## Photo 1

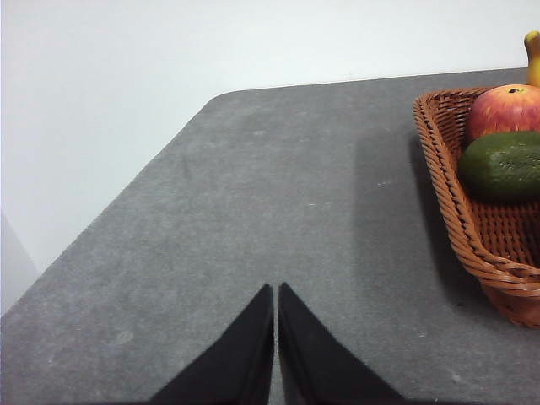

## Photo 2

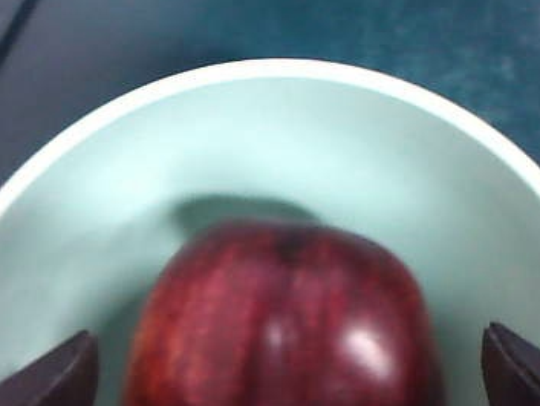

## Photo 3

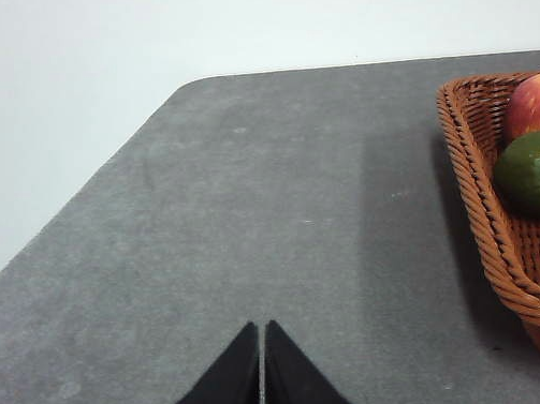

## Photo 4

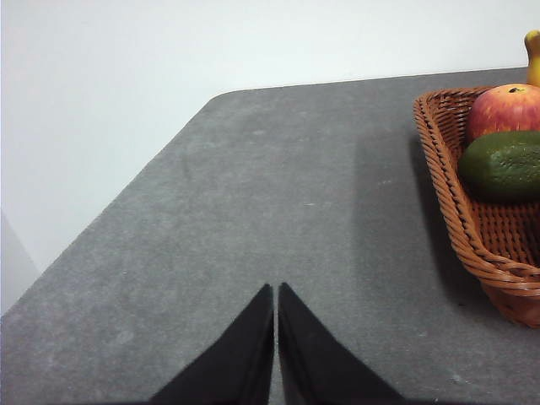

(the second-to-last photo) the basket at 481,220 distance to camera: 25 centimeters
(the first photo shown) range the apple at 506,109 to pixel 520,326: 19 centimeters
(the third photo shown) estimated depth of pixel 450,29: 67 centimeters
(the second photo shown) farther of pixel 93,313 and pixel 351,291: pixel 93,313
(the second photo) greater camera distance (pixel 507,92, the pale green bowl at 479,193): pixel 507,92
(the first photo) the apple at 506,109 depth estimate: 33 centimeters
